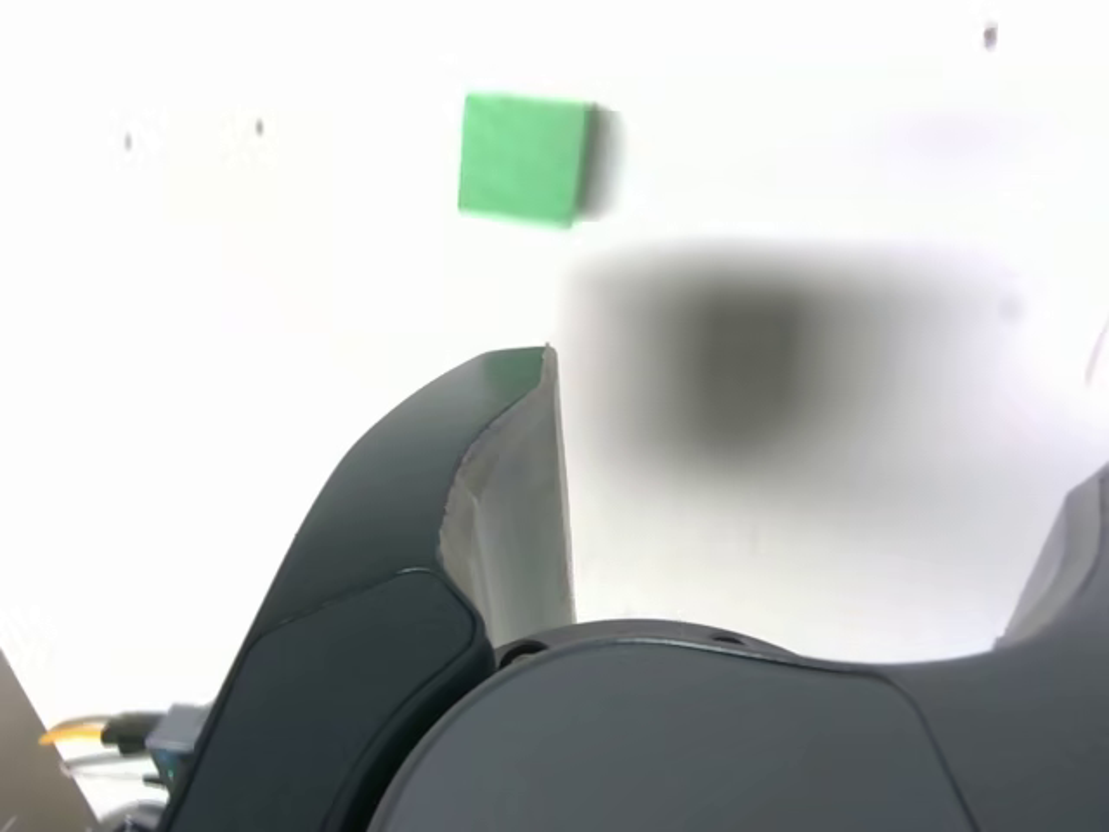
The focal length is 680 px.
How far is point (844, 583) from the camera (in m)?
0.322
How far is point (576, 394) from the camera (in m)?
0.295
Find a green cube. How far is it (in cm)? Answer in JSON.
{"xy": [522, 143], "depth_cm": 22.0}
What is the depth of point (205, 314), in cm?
30.1
